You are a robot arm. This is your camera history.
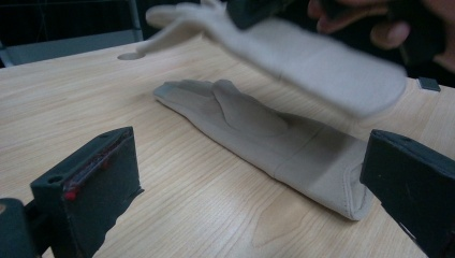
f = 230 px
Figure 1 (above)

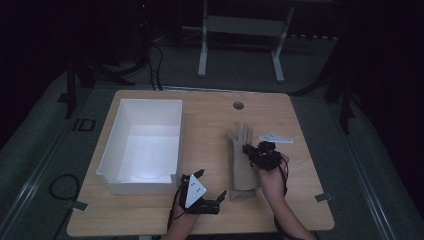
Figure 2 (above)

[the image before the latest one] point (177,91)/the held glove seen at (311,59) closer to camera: the held glove seen at (311,59)
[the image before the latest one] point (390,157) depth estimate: 7.9cm
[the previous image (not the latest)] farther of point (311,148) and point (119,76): point (119,76)
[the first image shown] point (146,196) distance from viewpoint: 16.3cm
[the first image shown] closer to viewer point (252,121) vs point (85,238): point (85,238)
